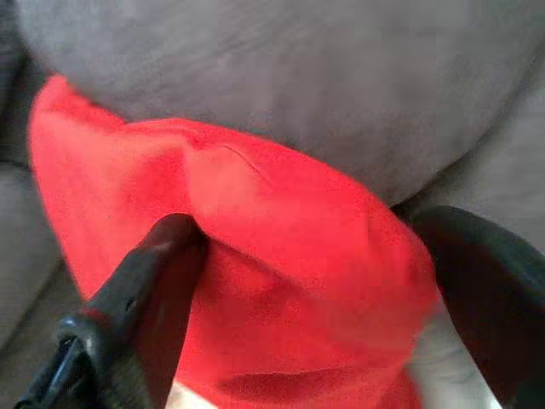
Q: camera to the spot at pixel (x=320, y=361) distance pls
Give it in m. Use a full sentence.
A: The distance from the camera to the spot at pixel (x=320, y=361) is 0.10 m.
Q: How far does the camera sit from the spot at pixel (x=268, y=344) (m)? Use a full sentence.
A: The camera's distance to the spot at pixel (x=268, y=344) comes out to 0.10 m.
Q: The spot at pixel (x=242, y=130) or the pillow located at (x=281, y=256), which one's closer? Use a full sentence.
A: Of the pillow located at (x=281, y=256) and the spot at pixel (x=242, y=130), nearest the camera position is the pillow located at (x=281, y=256).
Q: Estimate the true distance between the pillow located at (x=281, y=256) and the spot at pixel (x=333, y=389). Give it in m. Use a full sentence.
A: The distance of the pillow located at (x=281, y=256) from the spot at pixel (x=333, y=389) is about 0.07 m.
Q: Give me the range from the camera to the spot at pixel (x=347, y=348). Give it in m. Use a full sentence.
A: The estimated depth of the spot at pixel (x=347, y=348) from the camera is 0.10 m.
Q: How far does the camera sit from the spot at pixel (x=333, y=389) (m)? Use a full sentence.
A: Along the camera's viewing axis, the spot at pixel (x=333, y=389) is 0.12 m out.
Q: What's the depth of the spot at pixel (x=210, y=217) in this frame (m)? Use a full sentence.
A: As far as I can tell, the spot at pixel (x=210, y=217) is 0.09 m from the camera.
